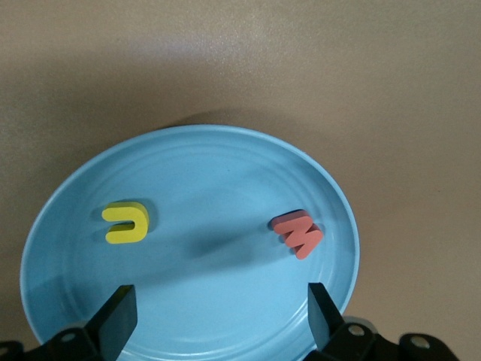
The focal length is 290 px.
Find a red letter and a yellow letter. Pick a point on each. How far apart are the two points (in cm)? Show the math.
Red letter: at (298, 234), depth ≈ 18.9 cm
Yellow letter: at (141, 223), depth ≈ 16.8 cm
Difference across the image ≈ 9.5 cm
Depth difference = 18.9 − 16.8 = 2.1 cm
Straight-line distance = √(difference across the image² + depth difference²) = √(9.5² + 2.1²) = 9.7 cm
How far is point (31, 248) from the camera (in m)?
0.145
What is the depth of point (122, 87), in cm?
15.3
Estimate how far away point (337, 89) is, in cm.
17.4
